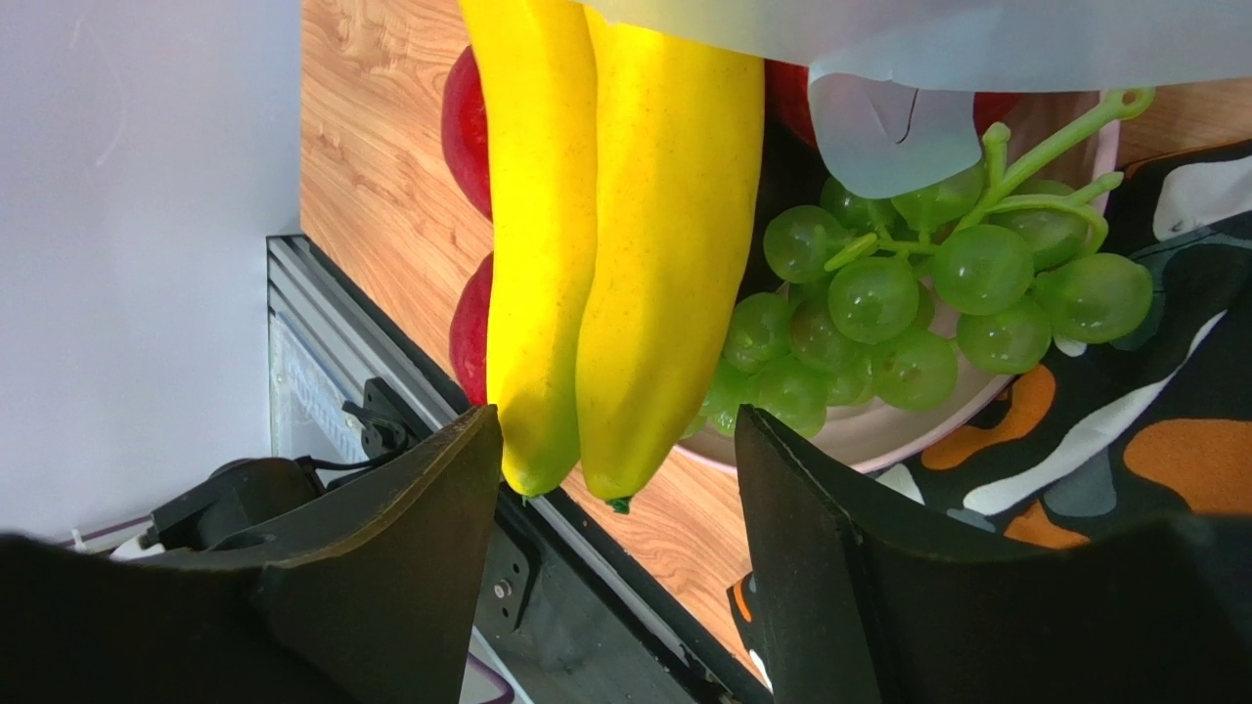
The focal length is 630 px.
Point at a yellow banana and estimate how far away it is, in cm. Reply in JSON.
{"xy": [680, 120], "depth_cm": 12.5}
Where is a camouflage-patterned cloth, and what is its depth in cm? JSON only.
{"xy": [1110, 441], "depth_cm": 13.6}
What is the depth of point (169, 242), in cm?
52.1
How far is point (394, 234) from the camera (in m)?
0.408
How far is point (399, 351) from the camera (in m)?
0.443
